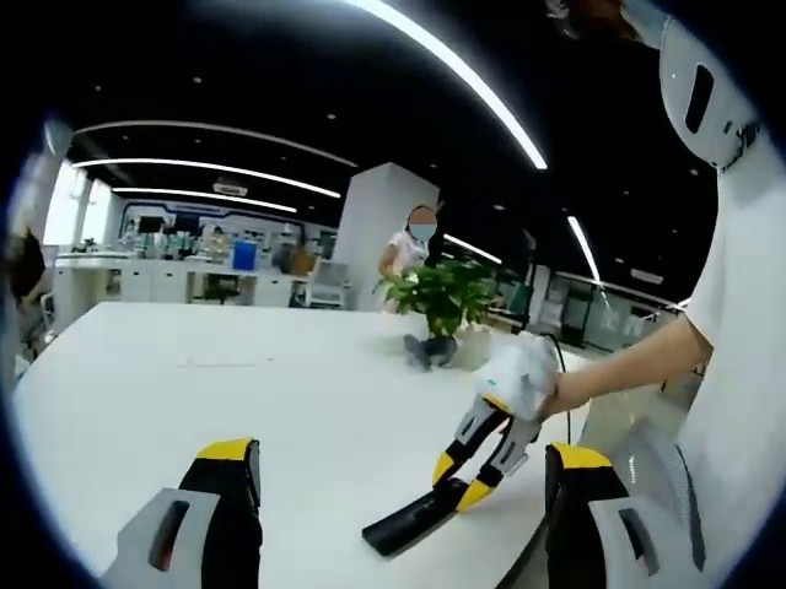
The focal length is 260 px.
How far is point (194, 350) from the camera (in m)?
0.46
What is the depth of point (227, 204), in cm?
398.2
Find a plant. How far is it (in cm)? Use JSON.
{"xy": [455, 291], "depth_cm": 76.9}
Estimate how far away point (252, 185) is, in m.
4.04
